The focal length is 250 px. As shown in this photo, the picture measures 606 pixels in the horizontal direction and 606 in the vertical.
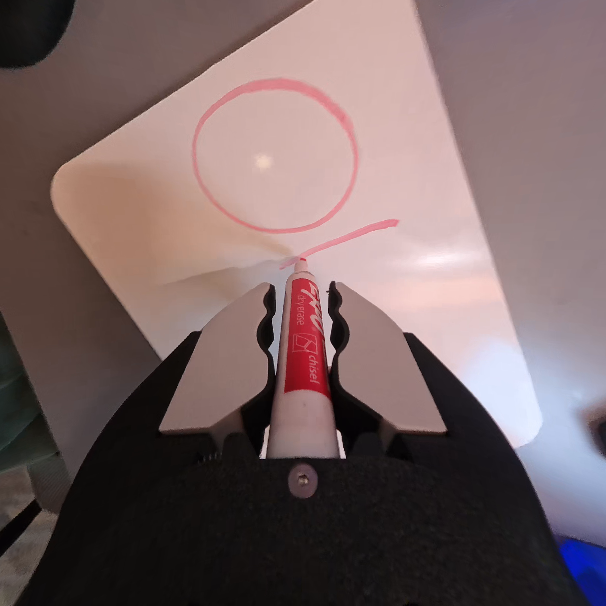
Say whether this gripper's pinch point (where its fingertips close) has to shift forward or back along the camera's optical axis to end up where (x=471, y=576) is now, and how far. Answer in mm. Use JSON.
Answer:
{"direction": "back", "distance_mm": 106}

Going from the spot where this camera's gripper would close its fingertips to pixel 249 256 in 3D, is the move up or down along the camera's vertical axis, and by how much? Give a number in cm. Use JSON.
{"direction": "up", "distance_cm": 2.2}

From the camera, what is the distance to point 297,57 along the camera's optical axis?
0.453 ft

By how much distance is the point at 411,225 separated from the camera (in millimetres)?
161

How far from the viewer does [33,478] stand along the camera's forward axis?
1.023 ft

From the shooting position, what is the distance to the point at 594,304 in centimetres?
17.4

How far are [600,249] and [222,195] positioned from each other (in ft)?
0.804

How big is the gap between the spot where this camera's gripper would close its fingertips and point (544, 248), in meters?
0.161

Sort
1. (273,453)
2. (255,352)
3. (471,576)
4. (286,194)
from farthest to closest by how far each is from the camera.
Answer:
(286,194) > (255,352) > (273,453) > (471,576)

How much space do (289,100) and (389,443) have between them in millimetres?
172

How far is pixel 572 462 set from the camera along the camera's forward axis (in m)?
0.207

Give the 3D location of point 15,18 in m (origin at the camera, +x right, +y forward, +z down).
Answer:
(-0.139, 0.123, -0.138)

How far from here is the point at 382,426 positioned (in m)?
0.064

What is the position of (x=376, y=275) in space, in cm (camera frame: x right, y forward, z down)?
(4.9, 16.9, -1.8)

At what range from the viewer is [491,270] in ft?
0.552

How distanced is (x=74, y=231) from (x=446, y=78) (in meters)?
0.239

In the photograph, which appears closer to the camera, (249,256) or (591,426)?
(249,256)

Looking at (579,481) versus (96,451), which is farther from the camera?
(579,481)

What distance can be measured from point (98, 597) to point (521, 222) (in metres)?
0.229

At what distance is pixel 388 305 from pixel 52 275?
0.740 feet

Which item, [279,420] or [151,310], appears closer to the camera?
[279,420]

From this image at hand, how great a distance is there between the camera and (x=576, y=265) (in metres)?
0.168

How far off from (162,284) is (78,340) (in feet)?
0.250

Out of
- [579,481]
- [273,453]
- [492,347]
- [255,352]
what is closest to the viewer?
[273,453]

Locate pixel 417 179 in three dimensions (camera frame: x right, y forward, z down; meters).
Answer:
(0.069, 0.154, -0.075)

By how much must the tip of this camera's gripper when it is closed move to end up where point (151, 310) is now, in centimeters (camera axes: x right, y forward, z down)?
(-10.3, 3.0, 1.3)

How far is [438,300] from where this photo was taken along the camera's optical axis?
0.173 metres
